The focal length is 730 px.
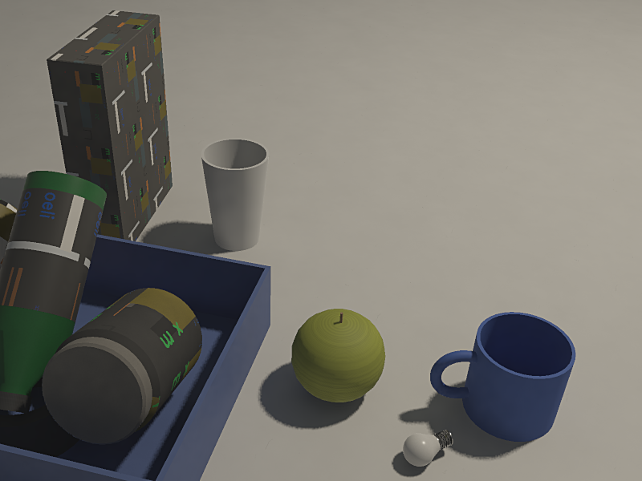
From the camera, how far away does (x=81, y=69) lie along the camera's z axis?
0.699m

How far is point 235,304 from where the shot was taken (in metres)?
0.726

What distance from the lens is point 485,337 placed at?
654 mm

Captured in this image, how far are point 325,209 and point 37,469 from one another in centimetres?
50.6

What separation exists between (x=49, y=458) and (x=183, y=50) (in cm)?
100.3

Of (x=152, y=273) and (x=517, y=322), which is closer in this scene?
(x=517, y=322)

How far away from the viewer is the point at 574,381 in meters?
0.693

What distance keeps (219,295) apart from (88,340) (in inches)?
8.42

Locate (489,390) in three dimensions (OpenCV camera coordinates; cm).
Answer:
(14.2, 12.6, 61.2)

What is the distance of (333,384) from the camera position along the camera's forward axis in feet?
2.011

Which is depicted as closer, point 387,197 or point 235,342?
point 235,342

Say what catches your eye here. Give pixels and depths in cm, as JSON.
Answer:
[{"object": "bulb", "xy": [425, 446], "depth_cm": 58.8}, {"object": "cup", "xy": [235, 190], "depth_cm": 78.5}, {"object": "jar", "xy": [122, 366], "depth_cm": 51.5}, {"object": "box", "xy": [115, 117], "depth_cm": 74.3}]

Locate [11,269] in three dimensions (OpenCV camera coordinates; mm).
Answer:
(-238, 23, 557)

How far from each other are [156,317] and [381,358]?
19.6cm

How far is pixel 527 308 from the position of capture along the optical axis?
2.560 ft

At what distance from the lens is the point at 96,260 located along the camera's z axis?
738 mm

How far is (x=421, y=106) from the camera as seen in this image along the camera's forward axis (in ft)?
3.957

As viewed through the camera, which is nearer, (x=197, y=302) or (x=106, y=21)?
(x=197, y=302)
